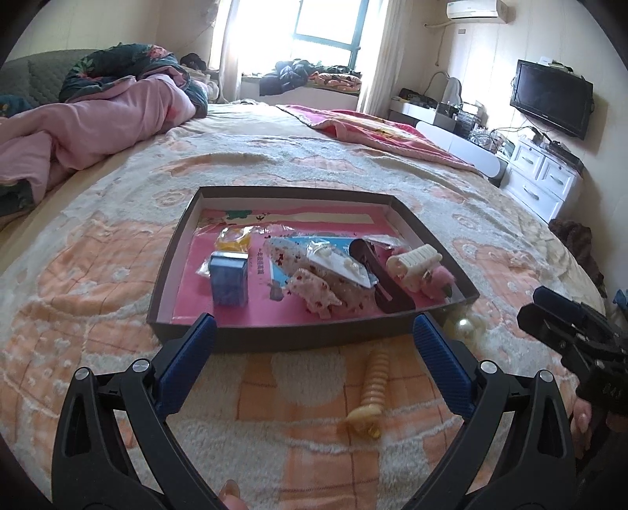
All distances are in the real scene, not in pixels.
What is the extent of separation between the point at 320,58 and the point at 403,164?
294.1 centimetres

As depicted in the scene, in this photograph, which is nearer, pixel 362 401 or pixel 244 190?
pixel 362 401

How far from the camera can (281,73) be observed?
2189 millimetres

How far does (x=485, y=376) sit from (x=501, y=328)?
24.3cm

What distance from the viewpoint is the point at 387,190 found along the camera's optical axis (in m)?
0.500

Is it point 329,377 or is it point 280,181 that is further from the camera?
point 280,181

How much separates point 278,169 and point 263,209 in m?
0.181

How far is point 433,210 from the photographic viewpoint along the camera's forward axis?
1.512 ft

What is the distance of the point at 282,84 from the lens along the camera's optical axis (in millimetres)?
2215

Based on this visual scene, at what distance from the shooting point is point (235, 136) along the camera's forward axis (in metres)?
0.665

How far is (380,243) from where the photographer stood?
25.9cm

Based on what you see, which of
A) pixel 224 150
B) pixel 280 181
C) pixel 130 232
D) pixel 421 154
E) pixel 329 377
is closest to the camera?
pixel 329 377

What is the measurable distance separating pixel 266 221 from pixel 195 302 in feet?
0.515

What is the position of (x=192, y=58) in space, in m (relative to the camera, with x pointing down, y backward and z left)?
(-1.987, -1.679, 1.253)

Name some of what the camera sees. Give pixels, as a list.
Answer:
- orange-and-cream fleece blanket [98, 275]

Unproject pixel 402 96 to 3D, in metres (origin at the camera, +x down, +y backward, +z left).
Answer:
(-1.944, -2.461, -1.134)

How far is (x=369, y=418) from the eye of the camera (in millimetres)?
122

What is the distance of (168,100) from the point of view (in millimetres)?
596
